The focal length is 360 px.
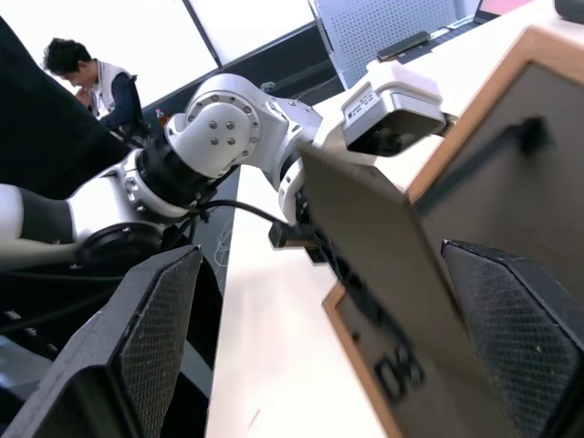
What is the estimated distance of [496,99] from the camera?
14.3cm

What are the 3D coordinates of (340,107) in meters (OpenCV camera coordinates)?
(0.031, -0.065, 0.209)

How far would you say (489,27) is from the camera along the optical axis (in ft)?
1.931

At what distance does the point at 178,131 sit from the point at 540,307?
0.811 ft

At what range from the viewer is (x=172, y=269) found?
81mm

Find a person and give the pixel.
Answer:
(82, 78)

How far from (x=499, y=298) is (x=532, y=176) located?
0.076 m

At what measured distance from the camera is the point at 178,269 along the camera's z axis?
84mm

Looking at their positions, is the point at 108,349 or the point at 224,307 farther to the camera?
the point at 224,307

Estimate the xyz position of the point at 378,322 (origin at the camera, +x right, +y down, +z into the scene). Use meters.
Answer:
(0.046, 0.053, 0.183)

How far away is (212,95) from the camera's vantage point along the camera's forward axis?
24.6 centimetres

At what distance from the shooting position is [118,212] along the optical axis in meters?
0.283

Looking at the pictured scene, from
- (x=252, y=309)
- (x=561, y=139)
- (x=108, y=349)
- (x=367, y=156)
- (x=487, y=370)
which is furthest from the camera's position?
(x=252, y=309)

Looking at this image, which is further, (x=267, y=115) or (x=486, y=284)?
(x=267, y=115)

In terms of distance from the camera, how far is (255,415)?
0.907 ft

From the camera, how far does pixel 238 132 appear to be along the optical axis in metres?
0.256

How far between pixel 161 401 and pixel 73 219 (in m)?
0.260

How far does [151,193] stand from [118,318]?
23.8 centimetres
